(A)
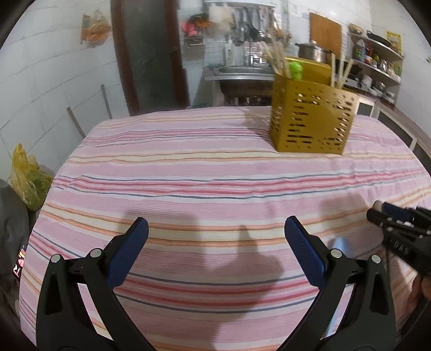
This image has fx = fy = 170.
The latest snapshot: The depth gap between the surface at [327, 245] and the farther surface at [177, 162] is 11.6 cm.
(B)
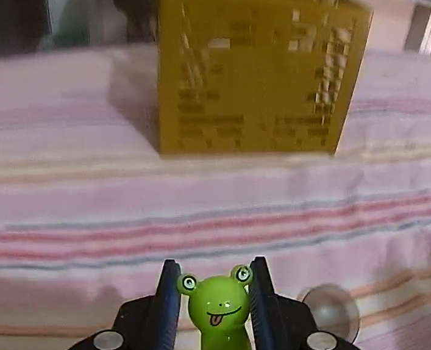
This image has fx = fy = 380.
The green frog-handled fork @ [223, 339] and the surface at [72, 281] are 13.8 cm apart.
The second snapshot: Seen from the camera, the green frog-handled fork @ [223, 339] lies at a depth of 9.6 cm.
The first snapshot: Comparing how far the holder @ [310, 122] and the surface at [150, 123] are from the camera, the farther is the surface at [150, 123].
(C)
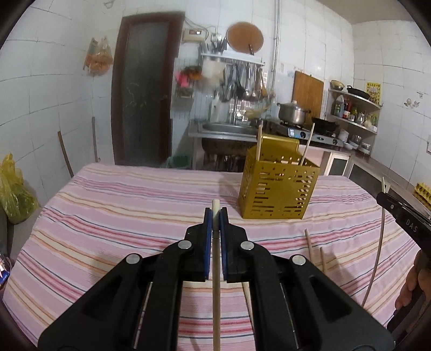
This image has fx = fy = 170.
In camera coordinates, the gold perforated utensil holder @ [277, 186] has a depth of 31.1 cm.
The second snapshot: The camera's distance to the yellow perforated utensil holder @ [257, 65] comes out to 25.7 cm.
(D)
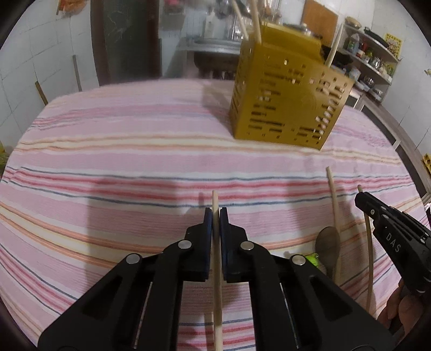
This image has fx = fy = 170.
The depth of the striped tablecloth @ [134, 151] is 18.3 cm.
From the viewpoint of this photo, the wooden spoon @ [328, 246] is 12.9 cm away.
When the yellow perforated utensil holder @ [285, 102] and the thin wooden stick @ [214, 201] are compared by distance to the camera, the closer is the thin wooden stick.
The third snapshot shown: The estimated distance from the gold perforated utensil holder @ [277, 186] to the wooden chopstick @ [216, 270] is 24.1 cm.
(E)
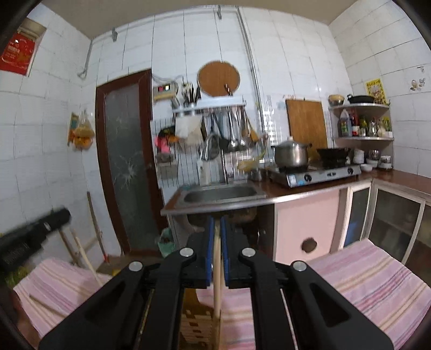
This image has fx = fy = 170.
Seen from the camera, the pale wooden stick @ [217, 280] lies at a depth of 10.8 cm.
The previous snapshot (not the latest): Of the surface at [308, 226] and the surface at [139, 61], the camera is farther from the surface at [139, 61].
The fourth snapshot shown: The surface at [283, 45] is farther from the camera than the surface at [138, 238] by 5.1 cm.
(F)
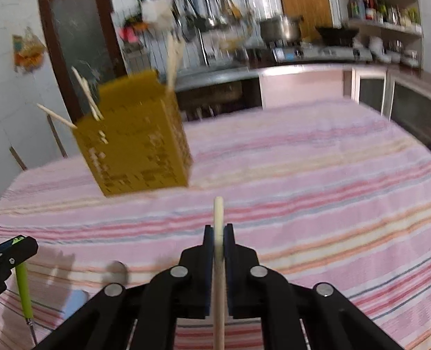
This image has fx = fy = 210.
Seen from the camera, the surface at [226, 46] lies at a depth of 130.0 cm.
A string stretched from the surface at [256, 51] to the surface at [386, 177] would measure 132.7 cm.
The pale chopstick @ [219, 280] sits 11.1 cm from the camera.
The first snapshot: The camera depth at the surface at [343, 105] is 20.5 cm.
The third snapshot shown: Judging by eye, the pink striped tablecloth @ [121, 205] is 31.2 cm from the camera.
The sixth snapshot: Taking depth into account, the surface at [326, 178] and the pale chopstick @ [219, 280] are 21.2 cm apart.
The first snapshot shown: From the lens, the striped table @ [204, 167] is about 25.0 cm away.
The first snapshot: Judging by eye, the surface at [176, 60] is 122.2 cm from the camera.
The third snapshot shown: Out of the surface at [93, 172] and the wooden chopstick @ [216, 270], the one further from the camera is the surface at [93, 172].
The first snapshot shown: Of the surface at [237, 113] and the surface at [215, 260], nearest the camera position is the surface at [215, 260].
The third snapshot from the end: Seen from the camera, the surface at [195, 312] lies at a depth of 9.3 cm.
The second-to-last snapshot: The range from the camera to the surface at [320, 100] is 134.0 cm.
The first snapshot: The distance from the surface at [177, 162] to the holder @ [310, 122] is 23.1 cm.
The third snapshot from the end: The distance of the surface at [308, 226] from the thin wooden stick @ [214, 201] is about 10.4 cm.
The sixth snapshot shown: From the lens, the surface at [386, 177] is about 22.3 cm away.
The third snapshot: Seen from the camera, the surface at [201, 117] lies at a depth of 151.9 cm.
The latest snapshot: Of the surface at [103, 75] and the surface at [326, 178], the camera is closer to the surface at [326, 178].
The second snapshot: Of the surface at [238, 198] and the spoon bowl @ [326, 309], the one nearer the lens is the spoon bowl @ [326, 309].
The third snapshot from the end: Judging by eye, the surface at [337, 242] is 12.9 cm from the camera.
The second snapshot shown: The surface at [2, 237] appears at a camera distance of 21.7 cm.
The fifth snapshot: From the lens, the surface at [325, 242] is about 102.0 cm away.
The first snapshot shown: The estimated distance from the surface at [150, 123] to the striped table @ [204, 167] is 22.1 cm.
